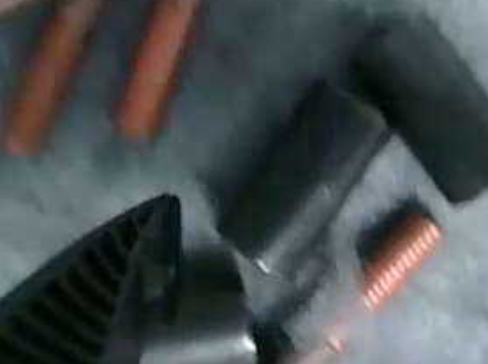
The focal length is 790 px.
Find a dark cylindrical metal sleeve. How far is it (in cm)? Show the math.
Position in the image: (277, 220)
Edges: (250, 259), (359, 100)
Span in the image = sqrt((359 - 250)**2 + (259 - 100)**2) = 193 px
Real span ~ 3.3 cm
Depth = focal length * real span / span in the image = 790 * 3.3 / 193 = 13.5 cm
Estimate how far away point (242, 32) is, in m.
0.15
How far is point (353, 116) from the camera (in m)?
0.14
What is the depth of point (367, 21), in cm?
15.1
